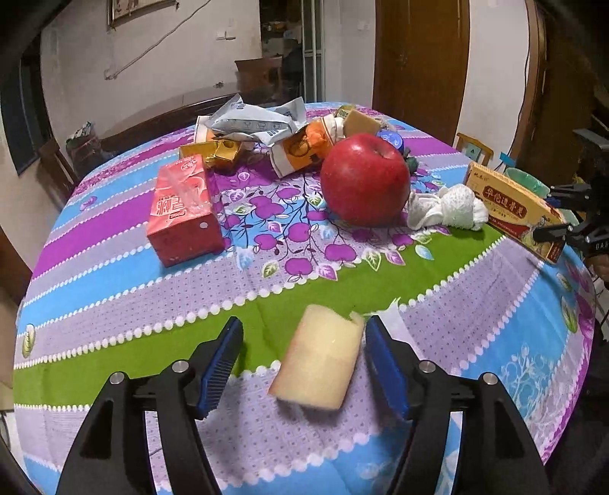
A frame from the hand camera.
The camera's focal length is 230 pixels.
deeper of the white rag at pixel [445, 208] and the red apple at pixel [365, 179] ... the white rag
camera-to-orange pack at pixel [305, 147] distance ... 24 cm
3D dist the spot at [109, 218] to the round table at pixel [114, 297] ... 15 cm
depth of the spot at [111, 315] ... 14 cm
distance camera to the pale yellow sponge block at pixel [320, 368] ... 10 cm
depth at the red drink box at pixel [183, 211] ... 16 cm
camera-nearest of the spot at [464, 280] and the spot at [278, 359] ... the spot at [278, 359]
depth at the round table at pixel [114, 297] ... 15 cm
